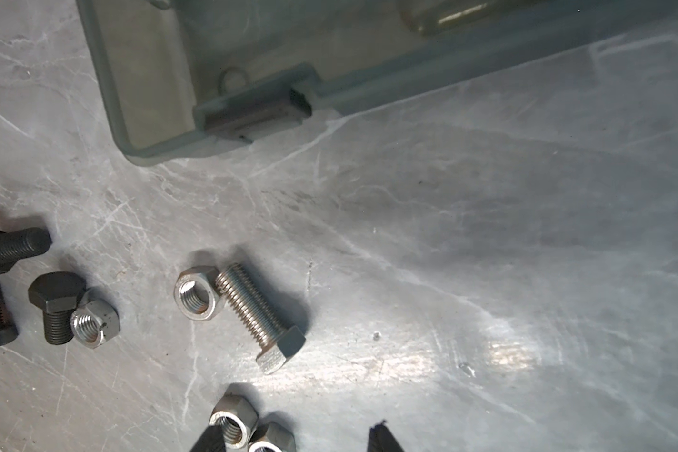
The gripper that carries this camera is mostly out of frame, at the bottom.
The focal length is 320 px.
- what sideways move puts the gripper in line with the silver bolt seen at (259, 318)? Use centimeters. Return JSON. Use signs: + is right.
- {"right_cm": -1.9}
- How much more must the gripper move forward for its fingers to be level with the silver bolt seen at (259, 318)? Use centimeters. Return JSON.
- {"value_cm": 6.0}
